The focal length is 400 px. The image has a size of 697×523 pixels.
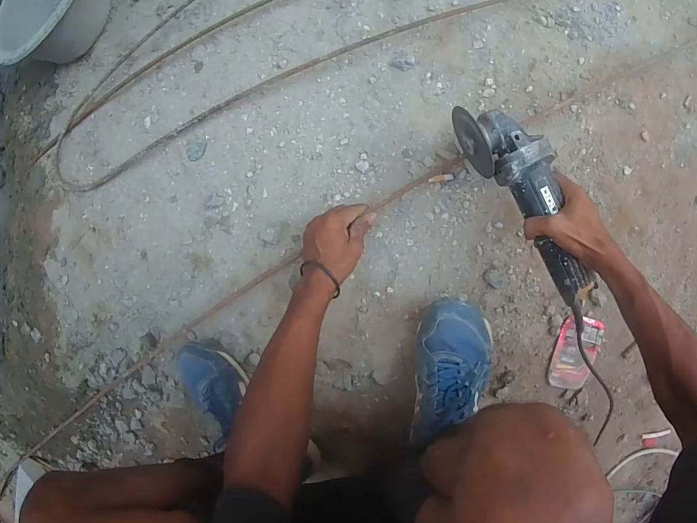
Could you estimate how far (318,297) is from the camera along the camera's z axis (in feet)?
1.509

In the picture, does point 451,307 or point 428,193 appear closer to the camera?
point 451,307

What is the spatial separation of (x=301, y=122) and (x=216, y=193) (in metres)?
0.163

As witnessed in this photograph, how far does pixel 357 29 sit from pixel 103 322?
641 millimetres

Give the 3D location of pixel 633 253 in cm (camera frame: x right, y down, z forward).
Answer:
(46.5, -0.8, 53.5)

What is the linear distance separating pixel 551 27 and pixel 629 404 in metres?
0.689

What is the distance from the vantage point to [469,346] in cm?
48.7

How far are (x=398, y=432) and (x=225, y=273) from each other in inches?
14.88

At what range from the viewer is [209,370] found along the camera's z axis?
0.574 metres

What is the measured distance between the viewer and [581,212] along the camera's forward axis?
39.1 centimetres

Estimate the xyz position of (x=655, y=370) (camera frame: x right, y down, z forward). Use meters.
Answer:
(0.315, 0.125, 0.318)

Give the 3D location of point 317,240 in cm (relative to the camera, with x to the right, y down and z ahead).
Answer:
(-3.8, -2.5, 48.3)

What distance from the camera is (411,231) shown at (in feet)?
1.830

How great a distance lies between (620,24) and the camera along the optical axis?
484 mm

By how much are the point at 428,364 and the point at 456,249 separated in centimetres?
17.1

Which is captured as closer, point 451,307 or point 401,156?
point 451,307

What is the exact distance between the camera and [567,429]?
177mm

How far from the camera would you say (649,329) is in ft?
1.063

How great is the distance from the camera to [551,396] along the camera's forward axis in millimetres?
578

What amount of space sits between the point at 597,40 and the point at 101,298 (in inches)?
37.21
